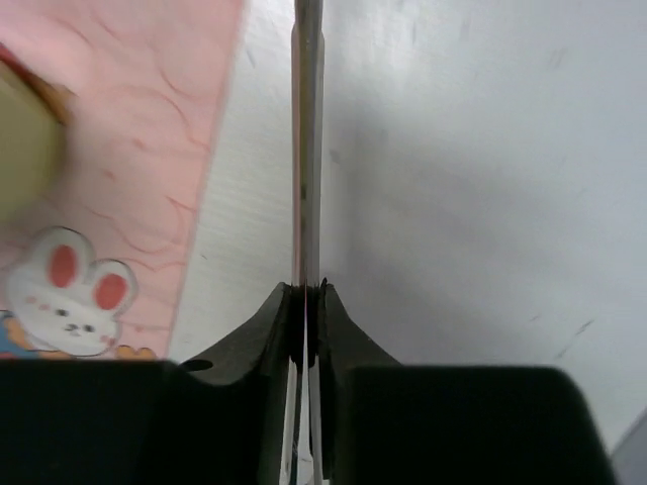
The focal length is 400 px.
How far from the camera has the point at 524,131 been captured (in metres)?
0.157

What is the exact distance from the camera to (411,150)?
0.163 meters

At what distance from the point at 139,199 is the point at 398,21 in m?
0.133

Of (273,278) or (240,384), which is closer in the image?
(240,384)

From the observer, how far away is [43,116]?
0.161m

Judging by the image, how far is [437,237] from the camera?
0.575 feet

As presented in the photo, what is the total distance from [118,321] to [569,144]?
0.226 meters

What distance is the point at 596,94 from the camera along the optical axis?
150 millimetres

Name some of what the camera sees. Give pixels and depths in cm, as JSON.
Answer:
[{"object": "placemat", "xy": [152, 202], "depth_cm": 18.1}]

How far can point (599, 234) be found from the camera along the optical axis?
16.9cm

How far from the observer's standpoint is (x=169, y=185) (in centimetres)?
17.7

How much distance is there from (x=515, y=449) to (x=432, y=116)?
0.148m

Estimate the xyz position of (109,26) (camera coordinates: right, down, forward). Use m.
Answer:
(-0.085, -0.089, 0.156)

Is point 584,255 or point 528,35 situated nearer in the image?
point 528,35

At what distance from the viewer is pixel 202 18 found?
6.00 inches

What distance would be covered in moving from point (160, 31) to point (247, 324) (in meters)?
0.127

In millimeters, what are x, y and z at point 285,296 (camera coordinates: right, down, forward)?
(-12, 16, 128)
